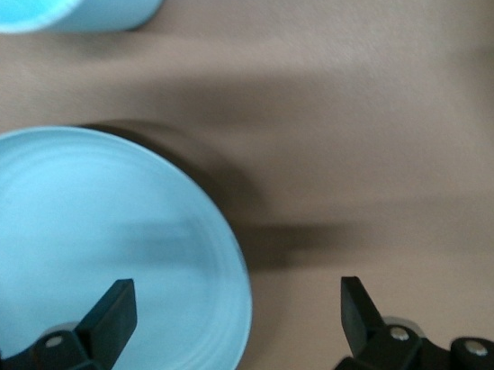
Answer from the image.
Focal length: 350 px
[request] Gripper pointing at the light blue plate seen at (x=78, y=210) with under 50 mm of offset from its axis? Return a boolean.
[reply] False
